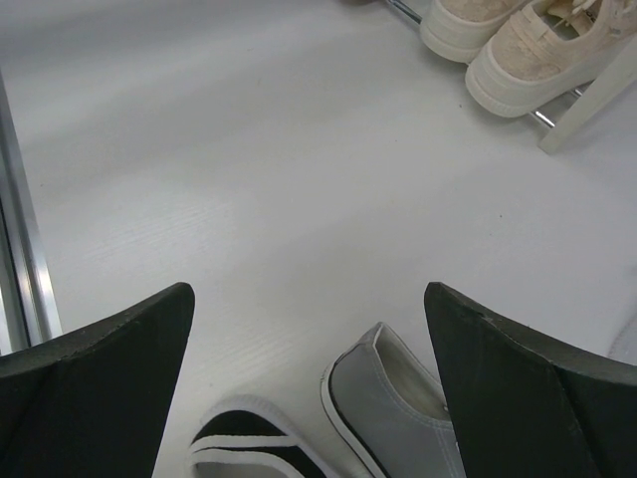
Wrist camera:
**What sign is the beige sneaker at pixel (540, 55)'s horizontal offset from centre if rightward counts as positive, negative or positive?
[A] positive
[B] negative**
A

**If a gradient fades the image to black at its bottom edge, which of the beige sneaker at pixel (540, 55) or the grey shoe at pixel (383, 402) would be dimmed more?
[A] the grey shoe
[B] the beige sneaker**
A

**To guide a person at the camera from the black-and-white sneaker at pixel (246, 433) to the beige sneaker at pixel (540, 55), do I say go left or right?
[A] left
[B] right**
B

